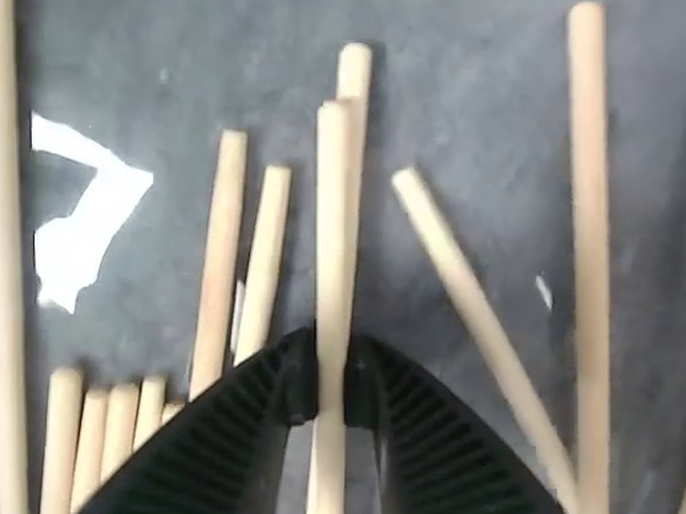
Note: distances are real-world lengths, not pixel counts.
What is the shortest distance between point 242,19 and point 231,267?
46 millimetres

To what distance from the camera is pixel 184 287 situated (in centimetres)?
12.2

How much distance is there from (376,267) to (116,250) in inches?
2.00

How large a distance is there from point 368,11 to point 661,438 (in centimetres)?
10.5

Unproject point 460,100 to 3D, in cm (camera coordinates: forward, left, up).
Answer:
(10.7, -2.1, 2.8)

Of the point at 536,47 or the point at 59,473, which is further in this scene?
the point at 59,473

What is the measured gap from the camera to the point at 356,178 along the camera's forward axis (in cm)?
11.2

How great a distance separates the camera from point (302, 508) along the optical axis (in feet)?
0.444

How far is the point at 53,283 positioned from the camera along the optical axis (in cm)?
12.3

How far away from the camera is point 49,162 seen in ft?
0.379

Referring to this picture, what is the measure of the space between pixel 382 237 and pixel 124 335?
0.186 feet

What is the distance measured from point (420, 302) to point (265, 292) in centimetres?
3.1

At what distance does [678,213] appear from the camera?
0.362ft

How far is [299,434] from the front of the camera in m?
0.131

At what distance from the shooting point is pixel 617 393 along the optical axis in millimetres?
122

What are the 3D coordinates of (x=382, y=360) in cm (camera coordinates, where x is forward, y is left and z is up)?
(11.4, -0.8, -2.0)

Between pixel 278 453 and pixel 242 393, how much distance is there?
0.042ft

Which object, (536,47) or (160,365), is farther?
(160,365)

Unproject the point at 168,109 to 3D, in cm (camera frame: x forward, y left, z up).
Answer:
(11.1, 3.2, 2.7)

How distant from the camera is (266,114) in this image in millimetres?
110

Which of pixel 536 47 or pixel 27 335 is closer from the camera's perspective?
pixel 536 47
